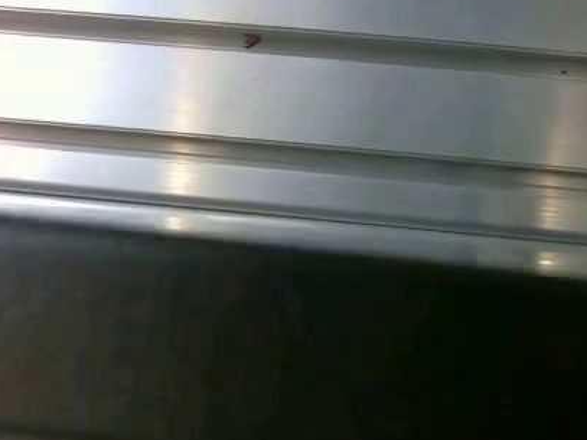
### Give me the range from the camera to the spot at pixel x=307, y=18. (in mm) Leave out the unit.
204

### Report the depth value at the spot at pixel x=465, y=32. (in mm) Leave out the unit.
200

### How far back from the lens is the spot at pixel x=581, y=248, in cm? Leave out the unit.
19.0

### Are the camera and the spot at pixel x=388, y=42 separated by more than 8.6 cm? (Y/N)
Y

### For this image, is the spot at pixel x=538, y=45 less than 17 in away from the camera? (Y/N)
Y

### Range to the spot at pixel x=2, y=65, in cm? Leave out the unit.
20.8

